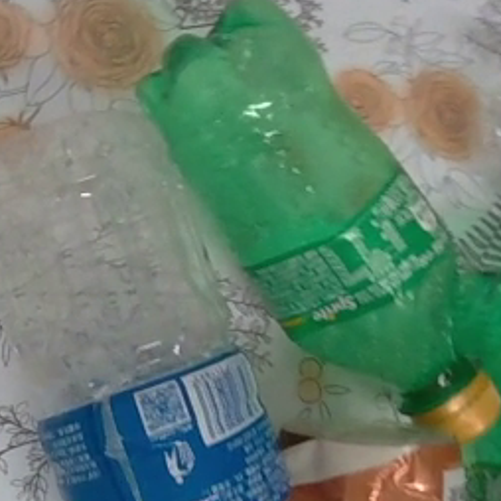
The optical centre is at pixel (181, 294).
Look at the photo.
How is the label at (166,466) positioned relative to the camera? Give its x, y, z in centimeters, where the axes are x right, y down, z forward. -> (-0.4, 4.3, 19.5)
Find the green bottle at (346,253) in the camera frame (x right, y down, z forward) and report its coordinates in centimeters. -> (4.9, -1.2, 23.1)
